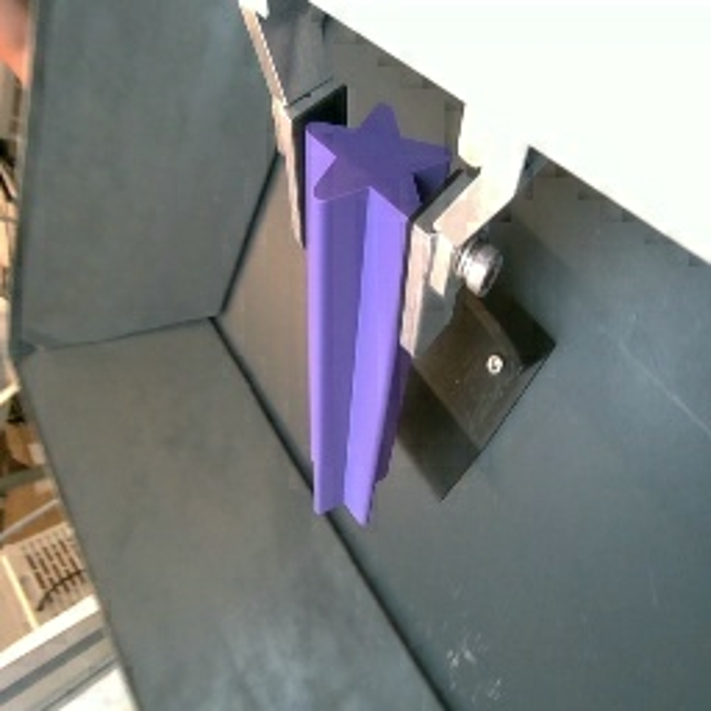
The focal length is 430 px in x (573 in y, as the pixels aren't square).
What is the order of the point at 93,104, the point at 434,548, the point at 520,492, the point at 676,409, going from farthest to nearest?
the point at 93,104
the point at 434,548
the point at 520,492
the point at 676,409

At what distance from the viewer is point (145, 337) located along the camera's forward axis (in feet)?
1.640

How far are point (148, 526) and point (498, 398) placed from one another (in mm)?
341

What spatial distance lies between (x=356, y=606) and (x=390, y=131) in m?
0.331

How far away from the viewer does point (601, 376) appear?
26.8cm

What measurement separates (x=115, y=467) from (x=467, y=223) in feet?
1.488

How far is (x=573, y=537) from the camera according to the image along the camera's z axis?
287mm

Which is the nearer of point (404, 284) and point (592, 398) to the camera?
point (404, 284)

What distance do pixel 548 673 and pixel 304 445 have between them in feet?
0.810

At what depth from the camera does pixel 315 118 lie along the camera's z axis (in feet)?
0.445

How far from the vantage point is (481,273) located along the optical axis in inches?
4.19

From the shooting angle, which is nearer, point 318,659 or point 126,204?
point 318,659

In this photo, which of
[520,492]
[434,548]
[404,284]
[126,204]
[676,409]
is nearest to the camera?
[404,284]

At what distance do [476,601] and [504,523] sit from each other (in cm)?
5.6

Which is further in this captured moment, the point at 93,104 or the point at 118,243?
the point at 118,243

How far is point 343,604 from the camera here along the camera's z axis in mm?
384

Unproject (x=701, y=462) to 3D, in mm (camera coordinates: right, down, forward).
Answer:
(199, 45, 242)

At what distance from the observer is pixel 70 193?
42.7 cm

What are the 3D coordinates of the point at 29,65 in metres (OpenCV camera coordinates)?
(-0.288, -0.197, 0.388)

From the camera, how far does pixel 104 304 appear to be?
0.482m

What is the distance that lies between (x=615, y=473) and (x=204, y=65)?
39.6 centimetres

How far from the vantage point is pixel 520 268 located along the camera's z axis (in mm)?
290

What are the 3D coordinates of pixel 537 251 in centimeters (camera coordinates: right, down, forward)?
(12.4, -5.1, 28.3)
